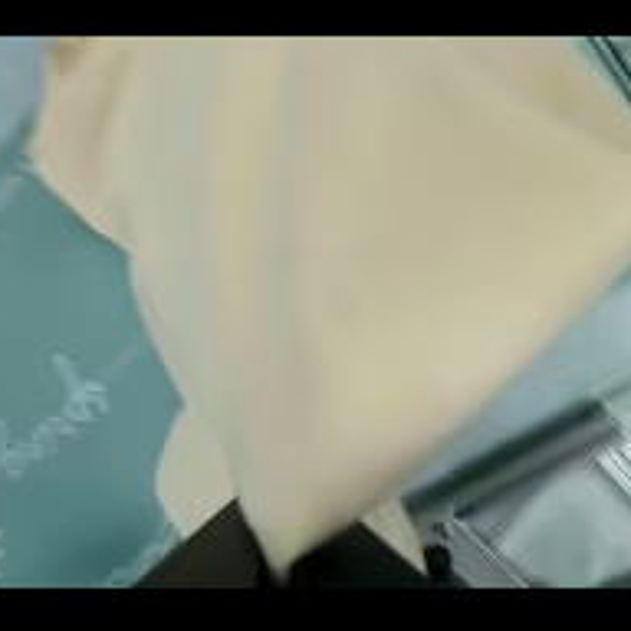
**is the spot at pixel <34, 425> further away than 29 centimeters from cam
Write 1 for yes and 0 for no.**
1

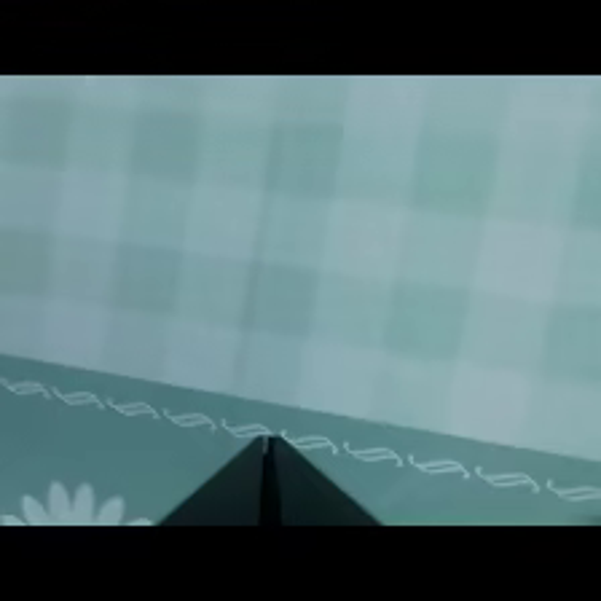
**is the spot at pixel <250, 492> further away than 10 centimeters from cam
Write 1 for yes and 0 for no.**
1

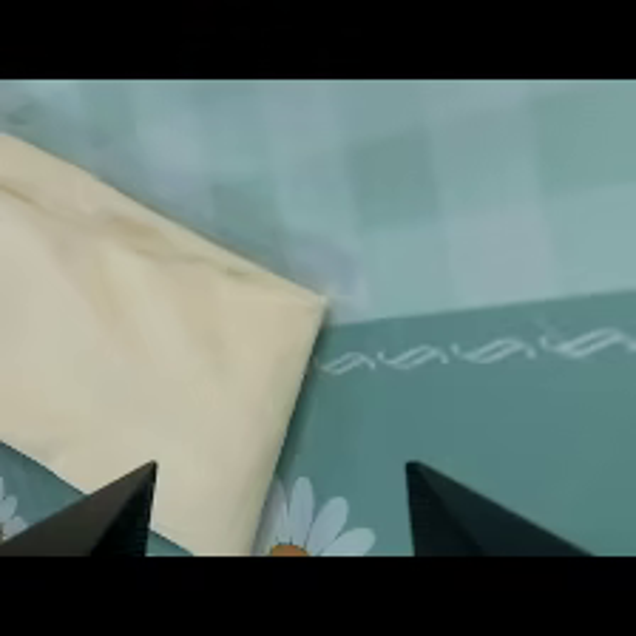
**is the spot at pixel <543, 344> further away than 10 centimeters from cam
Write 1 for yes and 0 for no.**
1

